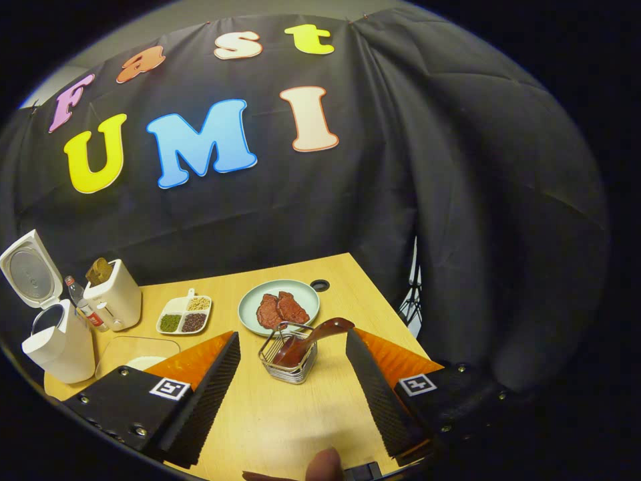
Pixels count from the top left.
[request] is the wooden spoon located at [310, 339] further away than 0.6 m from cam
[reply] No.
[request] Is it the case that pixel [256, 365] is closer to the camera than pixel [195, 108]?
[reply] Yes.
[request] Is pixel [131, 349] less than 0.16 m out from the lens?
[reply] No.
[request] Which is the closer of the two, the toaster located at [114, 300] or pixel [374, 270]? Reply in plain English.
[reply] Looks like the toaster located at [114, 300].
